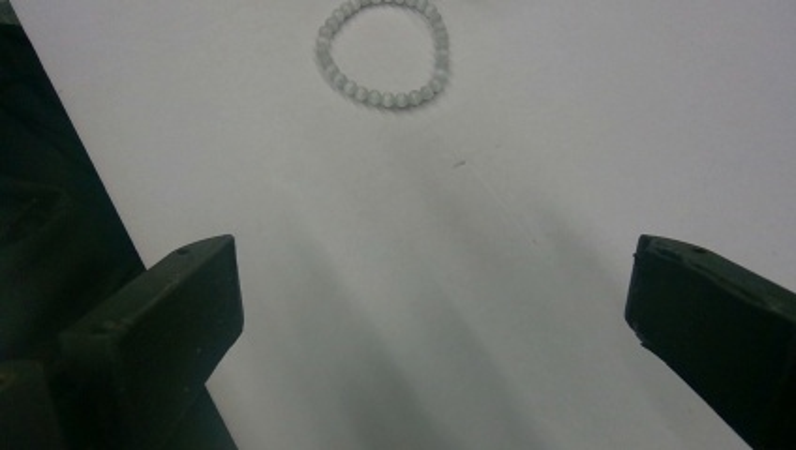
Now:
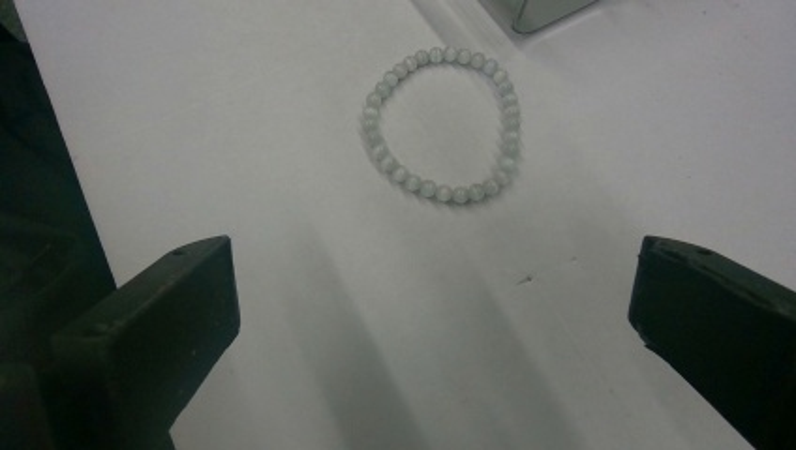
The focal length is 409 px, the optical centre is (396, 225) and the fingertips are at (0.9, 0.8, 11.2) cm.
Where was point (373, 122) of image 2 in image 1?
[325, 48]
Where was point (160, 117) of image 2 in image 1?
[137, 55]
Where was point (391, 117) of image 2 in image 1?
[341, 46]
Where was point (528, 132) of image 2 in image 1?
[456, 51]
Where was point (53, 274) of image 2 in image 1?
[40, 225]
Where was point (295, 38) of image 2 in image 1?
out of view
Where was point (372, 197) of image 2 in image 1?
[327, 107]
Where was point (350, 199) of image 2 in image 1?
[308, 110]
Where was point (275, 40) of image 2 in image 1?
out of view
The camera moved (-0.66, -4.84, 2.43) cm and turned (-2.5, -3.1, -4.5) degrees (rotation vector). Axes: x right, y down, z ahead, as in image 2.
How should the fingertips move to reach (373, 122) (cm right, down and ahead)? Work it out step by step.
In image 1: (325, 48)
Lens distortion: small
Corrected for the turn = (325, 48) rotated by (2.5, 3.1, 4.5) degrees = (361, 23)
Shift in y = 23 - 122 = -99 px
Pixels from centre = 23 - 225 = -202 px
Depth = (focal length · move down - pixels from centre · move ahead) / shift = (409 · (-4.84) - (-202) · 2.43) / (-99) = (-1979.56 - (-490.86)) / (-99) = -1488.7 / (-99) = 15.0 cm
Right of the camera = (x - centre x) · depth / focal length = (373 - 396) · 15.0 / 409 = -0.8 cm
Down from the camera = (y - centre y) · depth / focal length = (122 - 225) · 15.0 / 409 = -3.8 cm
Offset = (right, down, depth) - fingertips = (-0.8, -3.8, 15.0) - (0.9, 0.8, 11.2) = (-1.7, -4.6, 3.8) cm
If I closed now, would that point be between the fingertips? no
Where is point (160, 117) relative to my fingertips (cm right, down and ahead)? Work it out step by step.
In image 1: (137, 55)
Lens distortion: small
Corrected for the turn = (137, 55) rotated by (2.5, 3.1, 4.5) degrees = (177, 21)
Shift in y = 21 - 117 = -96 px
Pixels from centre = 21 - 225 = -204 px
Depth = (focal length · move down - pixels from centre · move ahead) / shift = (409 · (-4.84) - (-204) · 2.43) / (-96) = (-1979.56 - (-495.72)) / (-96) = -1483.84 / (-96) = 15.5 cm
Right of the camera = (x - centre x) · depth / focal length = (160 - 396) · 15.5 / 409 = -8.9 cm
Down from the camera = (y - centre y) · depth / focal length = (117 - 225) · 15.5 / 409 = -4.1 cm
Offset = (right, down, depth) - fingertips = (-8.9, -4.1, 15.5) - (0.9, 0.8, 11.2) = (-9.8, -4.9, 4.3) cm
If I closed now, would that point be between the fingertips? no
